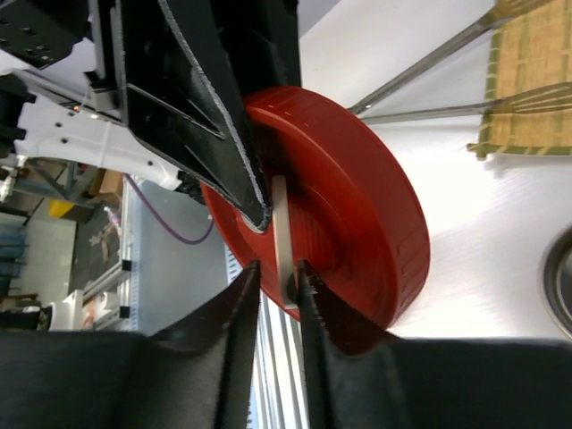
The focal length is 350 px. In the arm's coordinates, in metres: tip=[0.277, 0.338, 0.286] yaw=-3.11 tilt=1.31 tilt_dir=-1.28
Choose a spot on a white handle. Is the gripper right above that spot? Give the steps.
White handle: pixel (281, 232)
Spot straight below the gripper: (467, 306)
Error right in the picture ~ 0.018 m, ignoring height (the point only appears left of the landing spot because of the viewpoint)
Error up in the picture ~ 0.006 m
Picture right, in the arm's axes = (cos(yaw), sin(yaw)) = (cos(-3.11), sin(-3.11)) = (-1.000, -0.032)
Picture up, in the arm's axes = (-sin(yaw), cos(yaw)) = (0.032, -1.000)
Move = error right * picture right + error up * picture up = 0.018 * (-1.000, -0.032) + 0.006 * (0.032, -1.000) = (-0.018, -0.007) m
Target = tip + move = (0.277, 0.338) + (-0.018, -0.007) = (0.259, 0.331) m
Length of the move = sqrt((-0.018)**2 + (-0.007)**2) = 0.019 m
Lined up (within 0.02 m)? 0.019 < 0.02, so yes
